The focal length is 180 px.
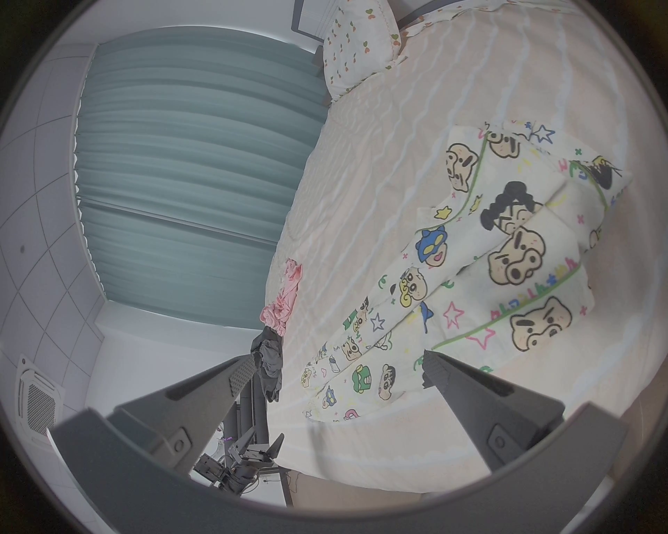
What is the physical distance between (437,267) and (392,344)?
0.125 m

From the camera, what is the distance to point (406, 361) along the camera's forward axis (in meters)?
0.192

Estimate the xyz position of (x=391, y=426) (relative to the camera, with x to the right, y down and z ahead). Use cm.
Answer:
(8.1, 21.9, 19.2)

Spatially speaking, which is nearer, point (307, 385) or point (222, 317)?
point (307, 385)

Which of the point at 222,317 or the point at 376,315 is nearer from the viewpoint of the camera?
the point at 376,315

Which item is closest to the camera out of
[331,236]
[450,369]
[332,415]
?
[450,369]

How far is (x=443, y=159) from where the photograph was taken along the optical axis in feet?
0.674

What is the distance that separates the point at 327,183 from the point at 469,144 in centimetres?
56.8

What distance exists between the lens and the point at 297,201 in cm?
111.9

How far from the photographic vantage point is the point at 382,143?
344 mm

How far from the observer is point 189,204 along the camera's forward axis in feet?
4.237

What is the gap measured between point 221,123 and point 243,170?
0.419m

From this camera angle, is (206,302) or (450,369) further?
(206,302)

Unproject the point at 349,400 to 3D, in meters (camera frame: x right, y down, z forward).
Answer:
(0.028, 0.228, 0.266)

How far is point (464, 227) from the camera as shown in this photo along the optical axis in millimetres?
140

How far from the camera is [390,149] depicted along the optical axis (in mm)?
315

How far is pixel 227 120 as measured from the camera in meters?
0.988

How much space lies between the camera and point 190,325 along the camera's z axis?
6.985 feet

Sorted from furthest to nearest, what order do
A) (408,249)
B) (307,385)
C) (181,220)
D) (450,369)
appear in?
1. (181,220)
2. (307,385)
3. (408,249)
4. (450,369)

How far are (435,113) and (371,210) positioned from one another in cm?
21.5

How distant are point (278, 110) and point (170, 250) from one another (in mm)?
1681

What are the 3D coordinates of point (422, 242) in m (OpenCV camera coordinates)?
(0.103, -0.029, 0.195)

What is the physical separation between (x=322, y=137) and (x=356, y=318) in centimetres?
103.6
